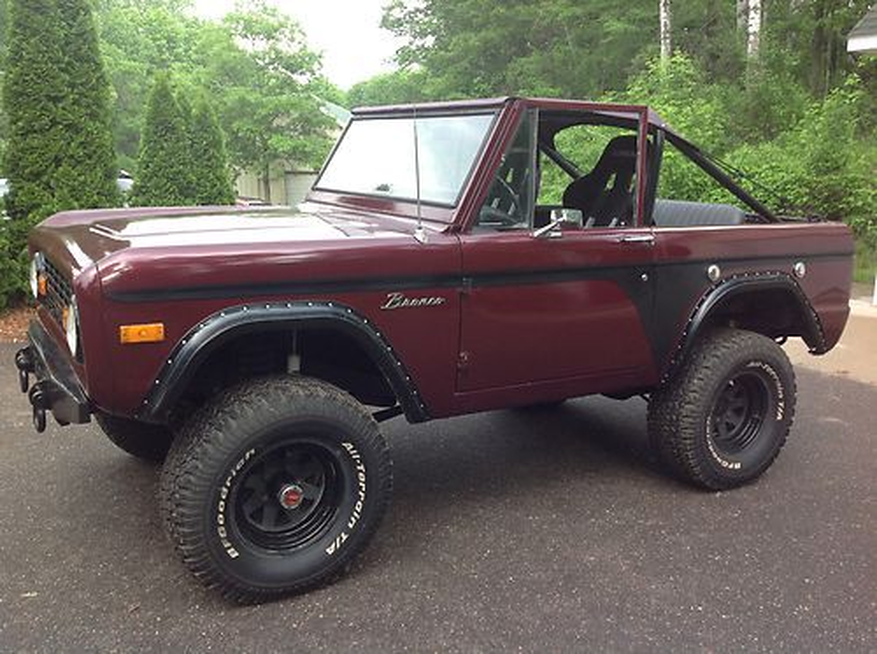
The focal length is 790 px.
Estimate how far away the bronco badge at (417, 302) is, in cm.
296.7
